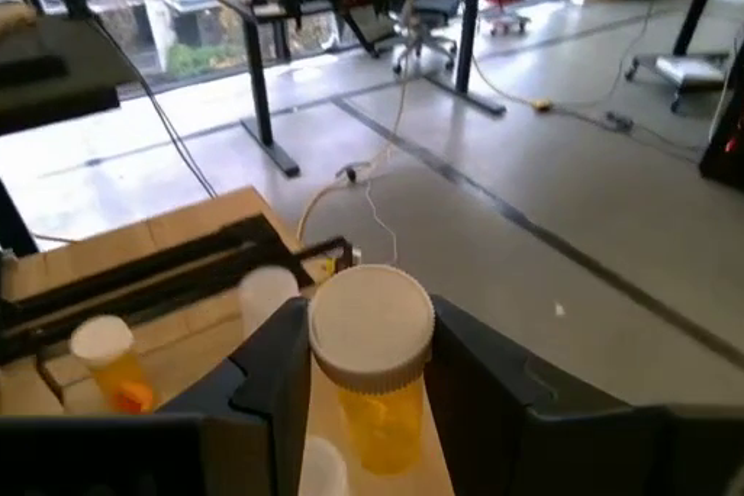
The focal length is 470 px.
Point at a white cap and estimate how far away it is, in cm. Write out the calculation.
Position in the image: (370, 308)
Edges: (372, 266), (372, 392)
Apparent size = 392 - 266 = 126 px
Physical size ≈ 2.6 cm
Distance = focal length · physical size / apparent size = 470 · 2.6 / 126 = 9.7 cm
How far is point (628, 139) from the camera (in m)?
2.538
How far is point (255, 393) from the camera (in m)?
0.063
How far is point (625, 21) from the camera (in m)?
4.158
